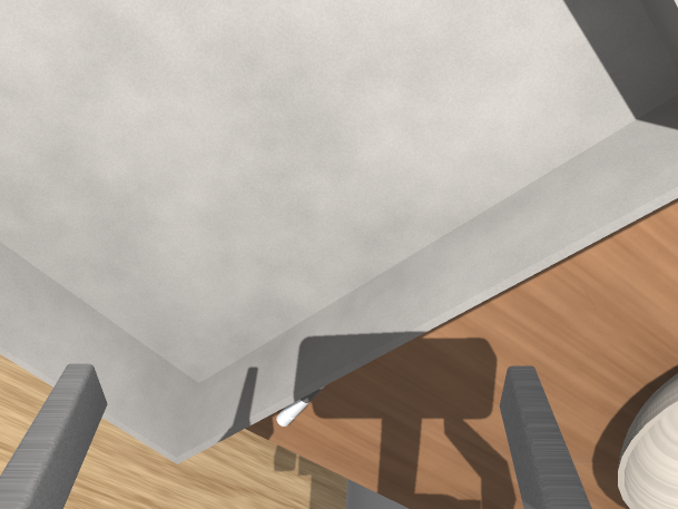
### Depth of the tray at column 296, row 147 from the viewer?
23.3 centimetres

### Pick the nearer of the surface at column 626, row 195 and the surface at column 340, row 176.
the surface at column 626, row 195

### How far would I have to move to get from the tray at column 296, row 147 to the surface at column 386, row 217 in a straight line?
4.8 centimetres

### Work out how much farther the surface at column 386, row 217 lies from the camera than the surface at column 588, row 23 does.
5.2 centimetres

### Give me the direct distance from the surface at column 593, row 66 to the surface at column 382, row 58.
7.3 centimetres

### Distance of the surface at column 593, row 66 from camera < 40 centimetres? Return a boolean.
true

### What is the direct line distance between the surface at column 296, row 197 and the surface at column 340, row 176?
2.1 centimetres

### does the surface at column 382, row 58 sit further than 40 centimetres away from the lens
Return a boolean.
false

